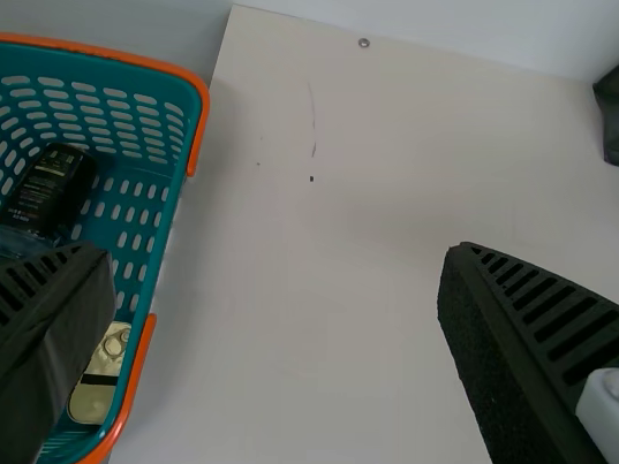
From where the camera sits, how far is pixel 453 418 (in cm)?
41.1

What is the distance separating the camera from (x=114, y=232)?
0.565 meters

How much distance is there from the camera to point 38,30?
61.7cm

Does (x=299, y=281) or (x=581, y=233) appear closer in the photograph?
(x=299, y=281)

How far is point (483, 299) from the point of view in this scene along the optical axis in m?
0.092

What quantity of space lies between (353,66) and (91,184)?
361mm

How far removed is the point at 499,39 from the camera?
0.551 m

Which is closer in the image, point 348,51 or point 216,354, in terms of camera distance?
point 216,354

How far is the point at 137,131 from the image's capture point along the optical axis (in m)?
0.539

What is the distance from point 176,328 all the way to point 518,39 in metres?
0.519

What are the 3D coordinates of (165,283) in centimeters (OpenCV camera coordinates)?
(-13.2, 4.7, 41.3)

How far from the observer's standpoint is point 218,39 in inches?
23.76

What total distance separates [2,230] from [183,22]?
0.339 metres

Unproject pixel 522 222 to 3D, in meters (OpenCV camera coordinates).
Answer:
(0.236, -0.010, 0.498)

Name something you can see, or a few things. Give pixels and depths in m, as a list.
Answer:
- black bottle (47, 189): 0.504 m

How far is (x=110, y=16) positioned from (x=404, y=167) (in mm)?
440

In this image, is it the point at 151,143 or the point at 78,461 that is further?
the point at 151,143

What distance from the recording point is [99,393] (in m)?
0.452
